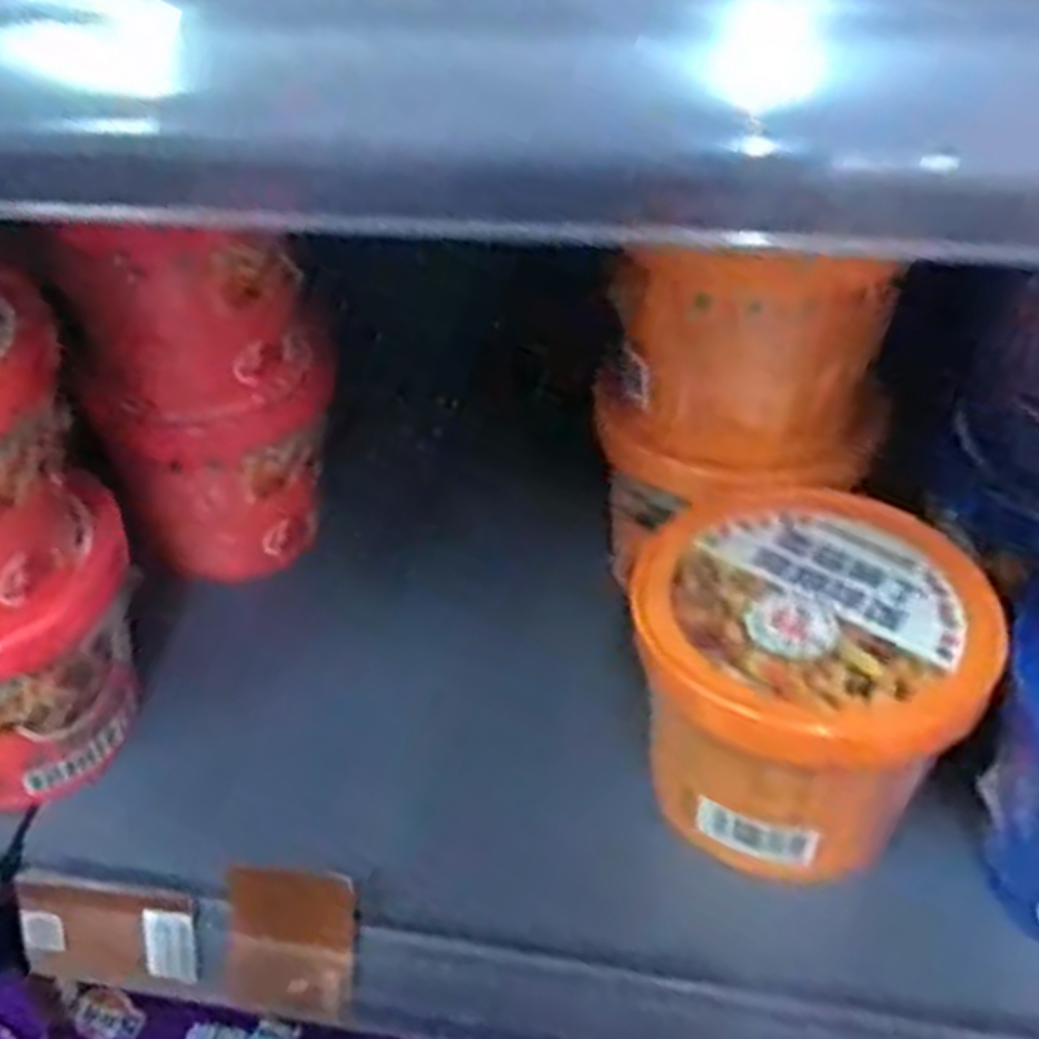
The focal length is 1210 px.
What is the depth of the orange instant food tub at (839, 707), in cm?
43.1
